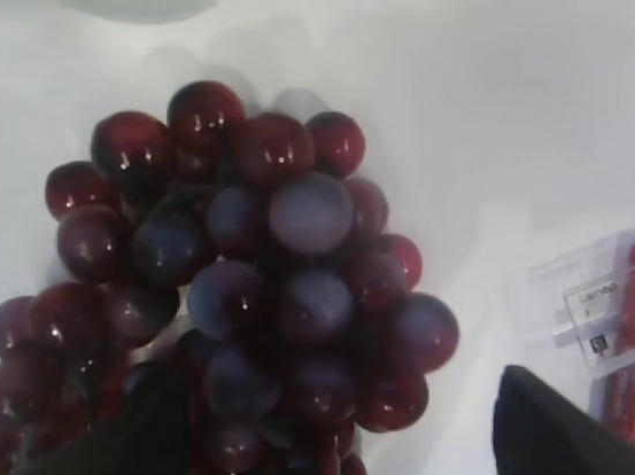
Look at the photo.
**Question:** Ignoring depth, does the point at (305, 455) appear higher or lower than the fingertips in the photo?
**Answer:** Lower

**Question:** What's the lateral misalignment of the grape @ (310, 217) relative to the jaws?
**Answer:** Left: 7 millimeters

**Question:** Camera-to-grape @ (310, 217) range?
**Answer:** 119 millimeters

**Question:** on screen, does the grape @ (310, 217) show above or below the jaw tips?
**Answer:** Above

